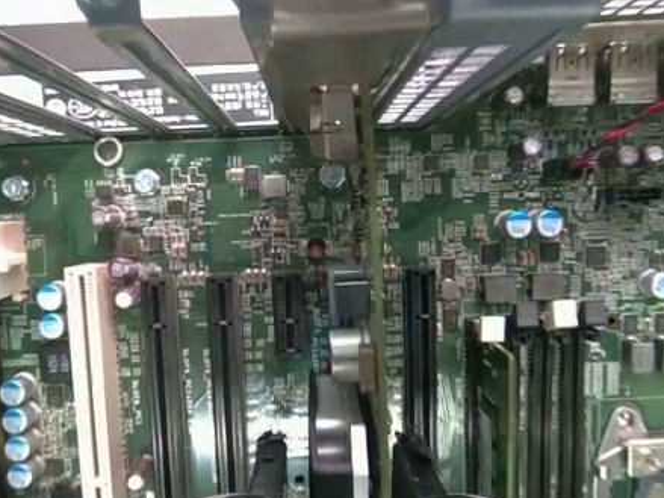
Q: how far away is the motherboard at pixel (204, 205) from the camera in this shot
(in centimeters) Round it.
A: The distance between the lens and the motherboard at pixel (204, 205) is 19 cm.
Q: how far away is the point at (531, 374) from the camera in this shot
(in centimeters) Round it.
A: The distance between the lens and the point at (531, 374) is 19 cm.
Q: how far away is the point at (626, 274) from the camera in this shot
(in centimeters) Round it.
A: The distance between the lens and the point at (626, 274) is 19 cm.
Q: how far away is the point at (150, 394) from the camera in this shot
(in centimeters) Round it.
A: The distance between the lens and the point at (150, 394) is 19 cm.
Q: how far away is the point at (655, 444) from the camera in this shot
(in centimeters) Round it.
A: The distance between the lens and the point at (655, 444) is 19 cm.
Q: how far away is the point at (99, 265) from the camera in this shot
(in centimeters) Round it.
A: The distance between the lens and the point at (99, 265) is 18 cm.
